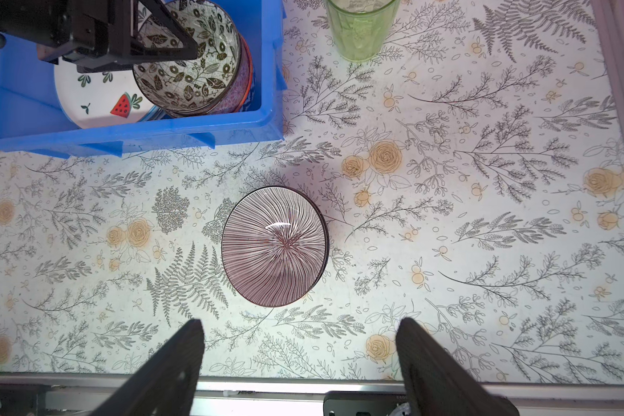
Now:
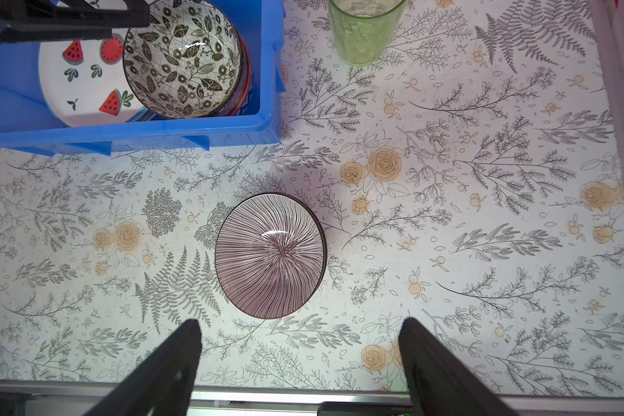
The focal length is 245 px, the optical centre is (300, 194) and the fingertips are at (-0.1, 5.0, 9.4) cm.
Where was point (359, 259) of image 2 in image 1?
[361, 251]
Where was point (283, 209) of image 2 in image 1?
[286, 202]
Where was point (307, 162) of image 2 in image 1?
[309, 157]
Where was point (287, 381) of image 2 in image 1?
[293, 371]
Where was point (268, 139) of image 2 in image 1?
[271, 136]
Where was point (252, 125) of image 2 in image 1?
[254, 120]
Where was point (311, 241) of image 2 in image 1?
[314, 233]
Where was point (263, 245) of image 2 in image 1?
[268, 238]
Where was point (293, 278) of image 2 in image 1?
[297, 269]
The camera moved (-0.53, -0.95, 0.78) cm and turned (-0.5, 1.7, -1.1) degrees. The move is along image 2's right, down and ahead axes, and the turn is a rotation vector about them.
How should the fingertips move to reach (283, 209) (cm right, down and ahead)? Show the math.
Match in image 1: (286, 202)
Lens distortion: small
With the camera's turn undone = (286, 202) rotated by (0.5, -1.7, 1.1) degrees = (279, 200)
Shift in y = 200 - 209 = -9 px, too small to triangulate
Depth by eye: about 27.3 cm
Right of the camera = (x - centre x) * depth / focal length = (283 - 300) * 27.3 / 245 = -1.9 cm
Down from the camera = (y - centre y) * depth / focal length = (209 - 194) * 27.3 / 245 = 1.7 cm
Offset = (right, down, depth) - fingertips = (-1.9, 1.7, 27.3) - (-0.1, 5.0, 9.4) = (-1.8, -3.3, 17.9) cm
Is that point where the fingertips would close? no
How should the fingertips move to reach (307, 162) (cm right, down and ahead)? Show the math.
Match in image 1: (309, 157)
Lens distortion: small
With the camera's turn undone = (309, 157) rotated by (0.5, -1.7, 1.1) degrees = (302, 155)
Shift in y = 155 - 162 = -7 px, too small to triangulate
Depth by eye: about 31.6 cm
Right of the camera: about 0.8 cm
Down from the camera: about -3.8 cm
Offset = (right, down, depth) - fingertips = (0.8, -3.8, 31.6) - (-0.1, 5.0, 9.4) = (0.9, -8.8, 22.2) cm
Is that point where the fingertips would close? no
